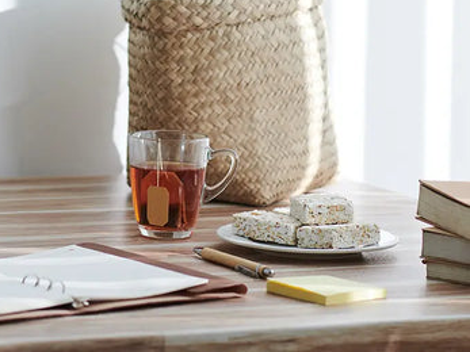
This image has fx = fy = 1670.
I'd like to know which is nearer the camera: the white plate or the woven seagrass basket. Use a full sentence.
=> Of the white plate and the woven seagrass basket, the one in front from the camera's view is the white plate.
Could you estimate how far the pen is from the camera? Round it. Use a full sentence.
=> The image puts the pen at a depth of 5 feet.
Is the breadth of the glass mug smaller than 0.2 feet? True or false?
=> false
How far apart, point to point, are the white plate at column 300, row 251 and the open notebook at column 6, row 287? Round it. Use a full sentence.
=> The Euclidean distance from the white plate at column 300, row 251 to the open notebook at column 6, row 287 measures 1 foot.
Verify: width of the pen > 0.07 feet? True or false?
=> false
